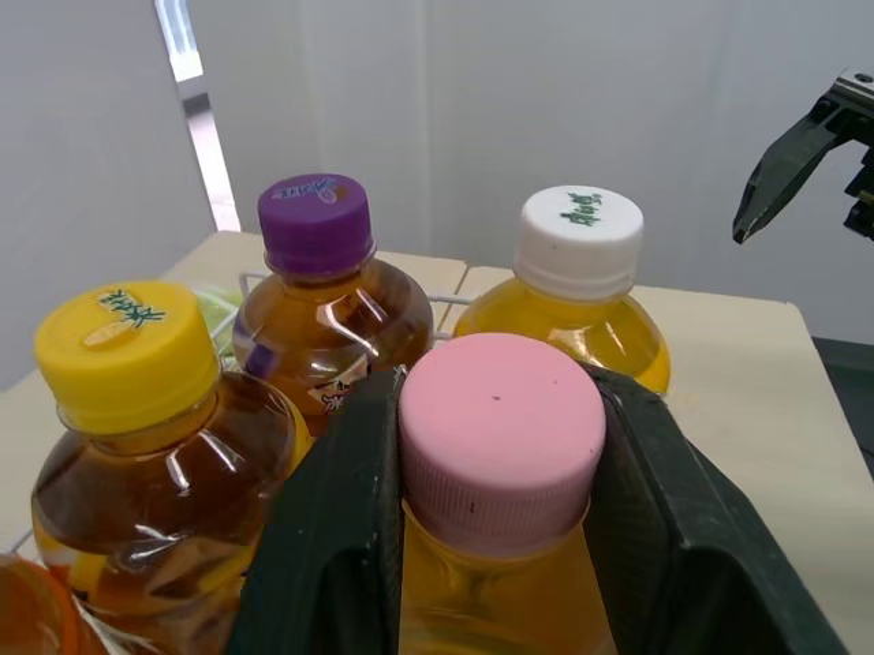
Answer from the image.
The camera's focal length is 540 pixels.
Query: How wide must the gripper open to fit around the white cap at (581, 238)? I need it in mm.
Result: around 27 mm
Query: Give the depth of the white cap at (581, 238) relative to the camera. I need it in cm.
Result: around 11.9 cm
